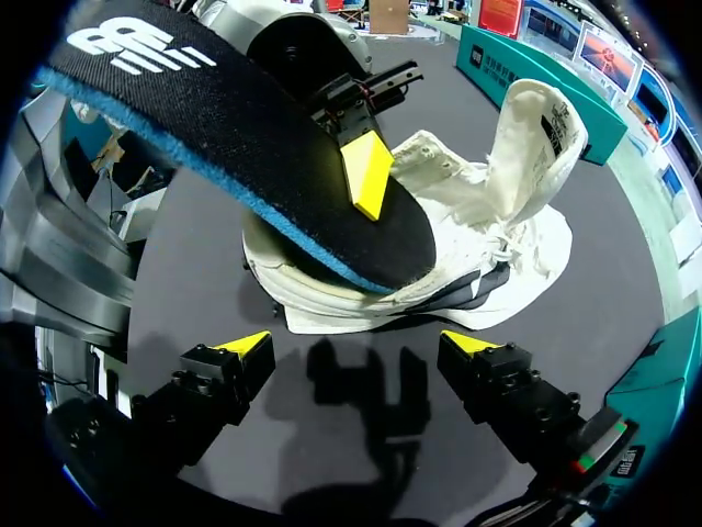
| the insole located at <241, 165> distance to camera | 0.06 m |
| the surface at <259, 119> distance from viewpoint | 0.07 m |
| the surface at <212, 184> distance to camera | 0.28 m |
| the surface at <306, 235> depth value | 0.08 m |
